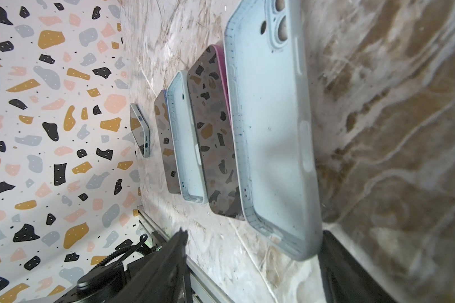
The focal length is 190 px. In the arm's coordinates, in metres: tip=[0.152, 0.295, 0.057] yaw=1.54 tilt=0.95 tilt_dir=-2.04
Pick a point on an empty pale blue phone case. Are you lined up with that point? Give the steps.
Empty pale blue phone case: pixel (272, 129)
Going straight down, the gripper lands at: (292, 217)
Error right in the picture ≈ -0.019 m
Error up in the picture ≈ 0.049 m
Picture right, in the arm's axes = (cos(yaw), sin(yaw)) = (cos(1.54), sin(1.54)) = (0.031, 1.000)
Picture up, in the arm's axes = (-sin(yaw), cos(yaw)) = (-1.000, 0.031)
Move = error right × picture right + error up × picture up = -0.019 × (0.031, 1.000) + 0.049 × (-1.000, 0.031) = (-0.050, -0.017) m
Goal = tip + move = (0.152, 0.295) + (-0.050, -0.017) = (0.102, 0.278) m
Distance to move = √((-0.050)² + (-0.017)²) = 0.053 m
Lined up (within 0.02 m)? 0.053 ≥ 0.02, so no
